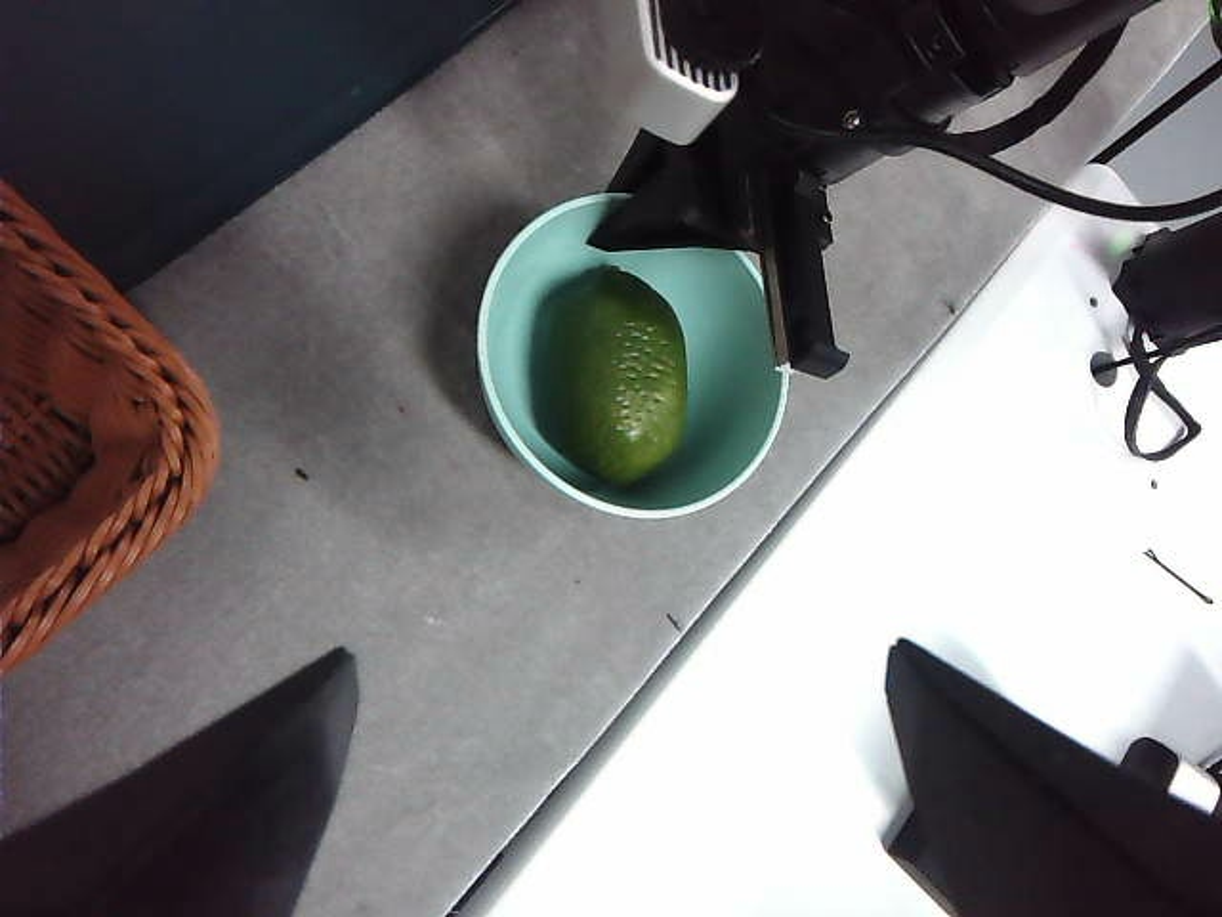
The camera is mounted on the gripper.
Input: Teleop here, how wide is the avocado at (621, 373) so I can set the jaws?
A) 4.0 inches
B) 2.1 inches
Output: B
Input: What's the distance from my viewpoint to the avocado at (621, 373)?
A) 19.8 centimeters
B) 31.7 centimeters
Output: B
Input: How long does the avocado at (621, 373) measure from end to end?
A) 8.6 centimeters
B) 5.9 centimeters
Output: A
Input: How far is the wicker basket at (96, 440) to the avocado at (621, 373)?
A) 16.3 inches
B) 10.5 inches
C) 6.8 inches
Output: C
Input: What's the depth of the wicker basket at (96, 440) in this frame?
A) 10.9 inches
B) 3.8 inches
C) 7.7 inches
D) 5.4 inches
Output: A
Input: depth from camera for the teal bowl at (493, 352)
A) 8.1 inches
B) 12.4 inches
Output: B
